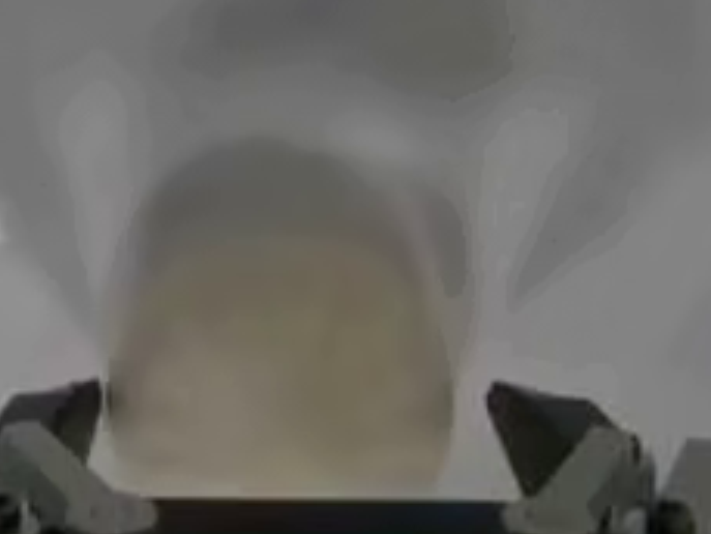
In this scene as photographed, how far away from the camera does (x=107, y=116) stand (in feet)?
0.756

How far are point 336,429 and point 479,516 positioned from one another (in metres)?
0.085

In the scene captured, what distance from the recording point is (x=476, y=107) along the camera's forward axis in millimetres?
249

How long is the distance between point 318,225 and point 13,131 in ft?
0.247

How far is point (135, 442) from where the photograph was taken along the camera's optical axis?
25.2 centimetres

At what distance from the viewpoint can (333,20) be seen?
0.237 m

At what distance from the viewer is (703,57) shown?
25.6 cm

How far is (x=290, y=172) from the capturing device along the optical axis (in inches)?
9.58

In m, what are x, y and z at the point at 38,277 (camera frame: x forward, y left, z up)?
(0.236, 0.075, -0.003)

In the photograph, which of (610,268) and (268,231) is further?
(610,268)

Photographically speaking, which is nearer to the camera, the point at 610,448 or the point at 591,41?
the point at 610,448

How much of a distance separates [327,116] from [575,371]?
93 millimetres

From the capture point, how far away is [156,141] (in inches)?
9.24

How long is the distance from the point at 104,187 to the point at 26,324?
0.124ft

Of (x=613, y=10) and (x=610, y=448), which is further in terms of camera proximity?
(x=613, y=10)

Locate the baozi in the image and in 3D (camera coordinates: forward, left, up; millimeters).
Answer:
[277, 315], at (247, 19, -11)

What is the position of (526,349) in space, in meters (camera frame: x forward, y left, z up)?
(0.267, -0.042, -0.020)

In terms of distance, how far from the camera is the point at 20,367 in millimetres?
240
